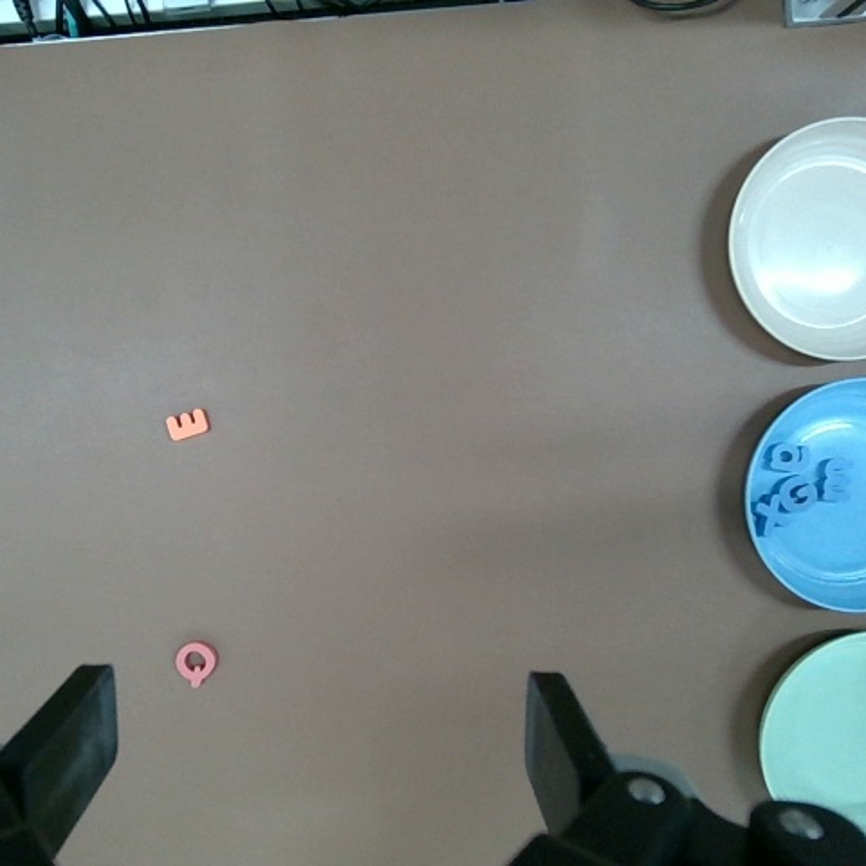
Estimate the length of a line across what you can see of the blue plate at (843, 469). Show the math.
Physical size ≈ 19.4 cm
Opposite edges: (841, 381), (841, 610)
Apparent size = 610 - 381 = 229 px
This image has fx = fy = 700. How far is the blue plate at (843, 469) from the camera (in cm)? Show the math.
Distance = focal length * physical size / apparent size = 700 * 19.4 / 229 = 59.3 cm
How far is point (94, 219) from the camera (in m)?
0.58
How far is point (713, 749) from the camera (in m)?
0.61
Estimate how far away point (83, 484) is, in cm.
59.5
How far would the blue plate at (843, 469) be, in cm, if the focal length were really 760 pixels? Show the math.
Distance = focal length * physical size / apparent size = 760 * 19.4 / 229 = 64.4 cm
